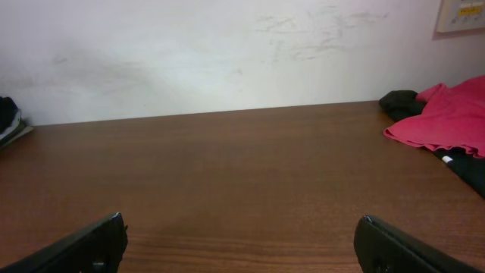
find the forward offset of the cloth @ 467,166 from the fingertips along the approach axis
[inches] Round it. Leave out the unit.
9
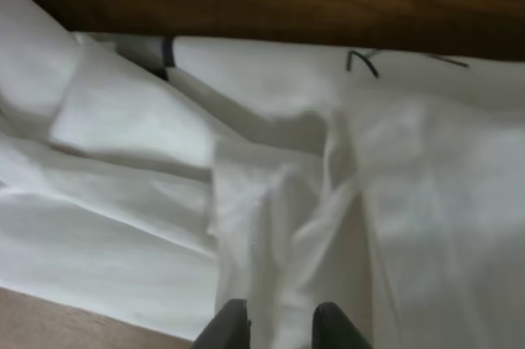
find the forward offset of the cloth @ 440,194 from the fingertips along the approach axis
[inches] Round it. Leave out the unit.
2
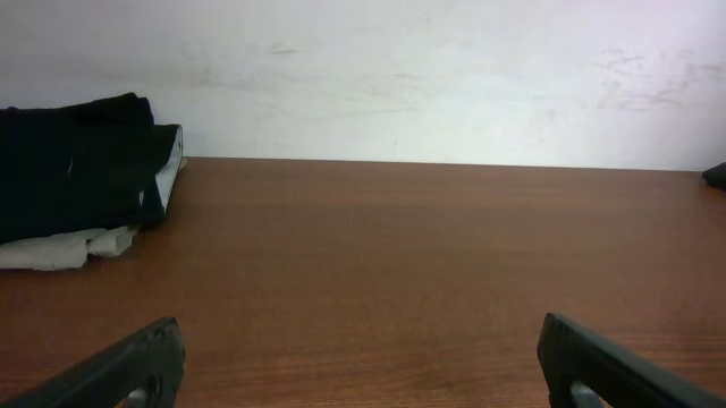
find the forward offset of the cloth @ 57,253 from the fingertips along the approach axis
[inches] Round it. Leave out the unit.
8
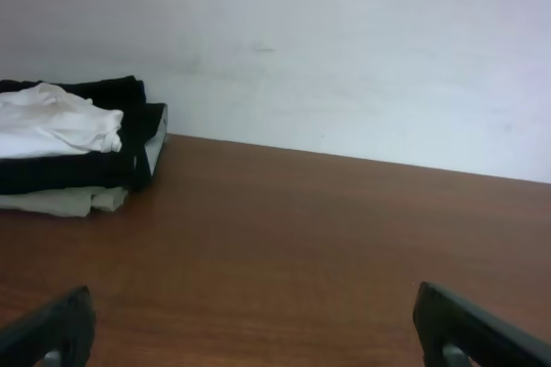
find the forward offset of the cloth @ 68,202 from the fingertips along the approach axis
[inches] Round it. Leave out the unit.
10
